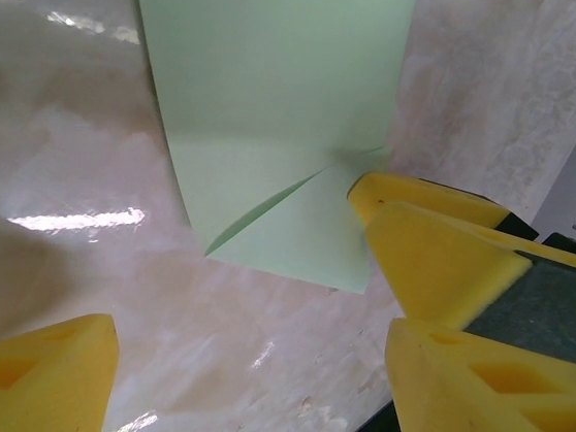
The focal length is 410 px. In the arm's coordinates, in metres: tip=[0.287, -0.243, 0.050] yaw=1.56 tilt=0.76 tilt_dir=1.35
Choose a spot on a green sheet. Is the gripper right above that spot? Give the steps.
Green sheet: pixel (278, 34)
Where the gripper would land: (166, 256)
Error right in the picture ≈ 0.041 m
Error up in the picture ≈ 0.053 m
Picture right, in the arm's axes = (cos(yaw), sin(yaw)) = (cos(1.56), sin(1.56)) = (0.011, 1.000)
Picture up, in the arm's axes = (-sin(yaw), cos(yaw)) = (-1.000, 0.011)
Move = error right × picture right + error up × picture up = 0.041 × (0.011, 1.000) + 0.053 × (-1.000, 0.011) = (-0.053, 0.042) m
Goal = tip + move = (0.287, -0.243) + (-0.053, 0.042) = (0.234, -0.201) m
Length of the move = √((-0.053)² + 0.042²) = 0.068 m
Lined up (within 0.02 m)? 0.068 ≥ 0.02, so no
